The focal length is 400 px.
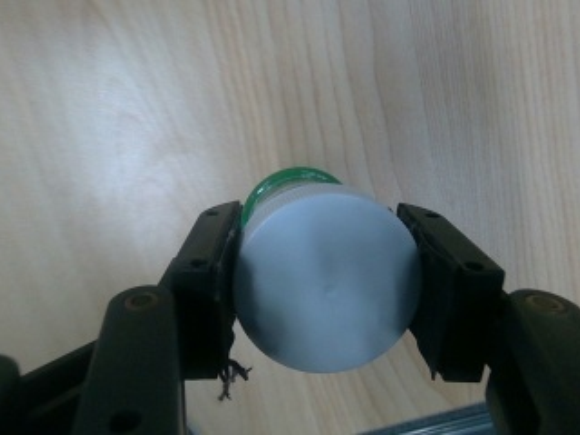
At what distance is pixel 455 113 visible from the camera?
183mm

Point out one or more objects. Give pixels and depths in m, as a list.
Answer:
- grey-capped green jar (328, 289): 0.079 m

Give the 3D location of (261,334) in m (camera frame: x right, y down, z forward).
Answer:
(-0.006, 0.024, 0.081)

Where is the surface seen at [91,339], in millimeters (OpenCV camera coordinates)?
(-100, 62, 195)

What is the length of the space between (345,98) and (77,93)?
117mm

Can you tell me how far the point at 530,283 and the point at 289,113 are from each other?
0.506ft

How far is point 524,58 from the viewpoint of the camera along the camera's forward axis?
180 mm

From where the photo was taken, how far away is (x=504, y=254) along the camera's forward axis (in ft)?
0.670

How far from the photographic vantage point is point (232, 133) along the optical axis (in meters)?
0.176

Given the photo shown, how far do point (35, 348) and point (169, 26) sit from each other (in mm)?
169

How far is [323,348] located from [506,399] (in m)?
0.033

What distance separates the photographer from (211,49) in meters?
0.167

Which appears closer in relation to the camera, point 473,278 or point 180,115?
point 473,278

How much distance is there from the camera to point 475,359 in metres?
0.077

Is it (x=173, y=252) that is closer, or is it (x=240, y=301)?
(x=240, y=301)

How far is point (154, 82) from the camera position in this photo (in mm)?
168

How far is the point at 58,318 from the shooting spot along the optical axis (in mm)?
191

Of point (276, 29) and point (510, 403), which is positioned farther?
point (276, 29)
